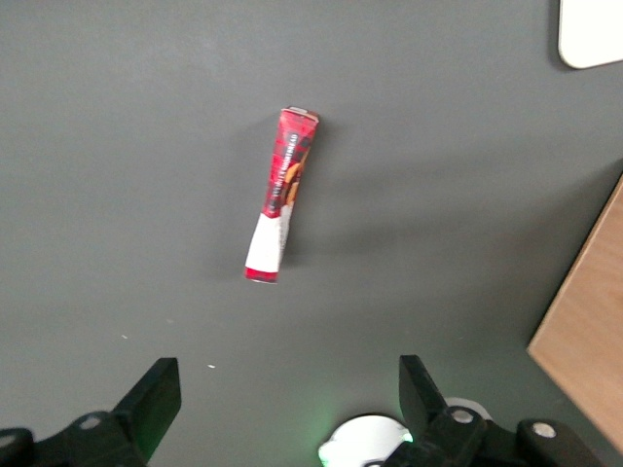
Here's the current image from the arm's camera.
Q1. What's the distance from my viewpoint to the spot at column 86, row 269? Measure in inches.
A1. 22 inches.

Q2. I'd like to know the distance between the spot at column 45, row 308 and the spot at column 86, row 269. Measure in inches.
A2. 4 inches.

Q3. What's the distance from my viewpoint to the spot at column 108, row 312? Measure in inches.
A3. 23 inches.

Q4. How far is the spot at column 52, row 194 from where the picture was taken? Measure in inches.
A4. 21 inches.

Q5. Find the real distance, not the image one, between the spot at column 92, row 190 and the spot at column 533, row 106. Measure in inches.
A5. 24 inches.

Q6. How far is the spot at column 408, row 190 from me, looking through this camera? Measure in inches.
A6. 21 inches.

